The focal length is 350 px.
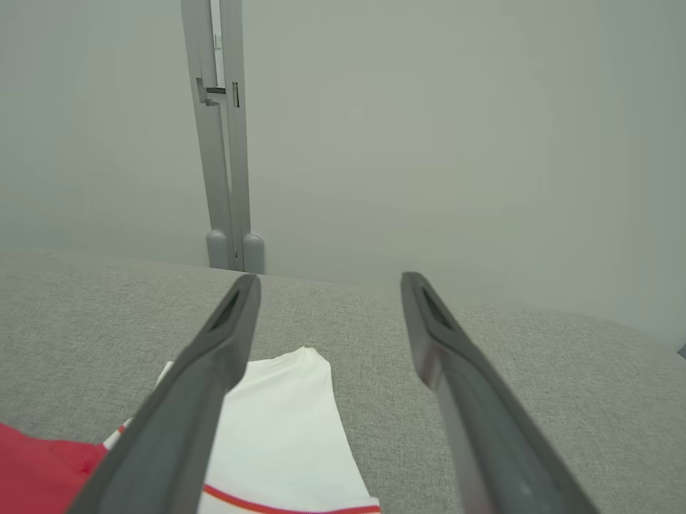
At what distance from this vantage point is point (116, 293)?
1.030 ft

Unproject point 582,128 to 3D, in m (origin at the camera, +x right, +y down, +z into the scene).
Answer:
(0.340, -0.184, 0.519)

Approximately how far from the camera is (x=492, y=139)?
53.4 cm

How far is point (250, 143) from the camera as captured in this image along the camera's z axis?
553 mm

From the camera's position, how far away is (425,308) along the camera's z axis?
9.4 cm

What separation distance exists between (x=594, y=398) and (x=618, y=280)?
1.576ft

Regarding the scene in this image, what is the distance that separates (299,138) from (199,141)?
16.4 centimetres

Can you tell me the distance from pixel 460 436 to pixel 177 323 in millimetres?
274

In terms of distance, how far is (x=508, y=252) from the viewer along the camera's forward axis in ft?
2.103

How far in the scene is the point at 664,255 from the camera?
0.628m

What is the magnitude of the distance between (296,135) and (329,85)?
0.087m

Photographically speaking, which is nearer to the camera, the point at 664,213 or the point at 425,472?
the point at 425,472

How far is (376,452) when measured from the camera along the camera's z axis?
22.6 centimetres

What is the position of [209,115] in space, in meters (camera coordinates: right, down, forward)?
(-0.206, -0.220, 0.531)

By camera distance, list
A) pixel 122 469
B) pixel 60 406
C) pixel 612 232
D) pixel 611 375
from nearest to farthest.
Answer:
1. pixel 122 469
2. pixel 60 406
3. pixel 611 375
4. pixel 612 232

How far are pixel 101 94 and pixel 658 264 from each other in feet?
3.188

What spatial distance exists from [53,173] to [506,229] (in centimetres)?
80.6

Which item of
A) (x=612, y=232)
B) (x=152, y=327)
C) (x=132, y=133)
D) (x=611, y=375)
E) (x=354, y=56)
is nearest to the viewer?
(x=152, y=327)

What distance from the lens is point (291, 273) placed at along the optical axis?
694 millimetres

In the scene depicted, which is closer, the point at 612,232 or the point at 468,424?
the point at 468,424

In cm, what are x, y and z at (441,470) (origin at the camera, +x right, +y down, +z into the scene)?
(6.2, 13.3, 22.4)

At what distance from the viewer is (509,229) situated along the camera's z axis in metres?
0.616

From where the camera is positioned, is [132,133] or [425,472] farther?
[132,133]
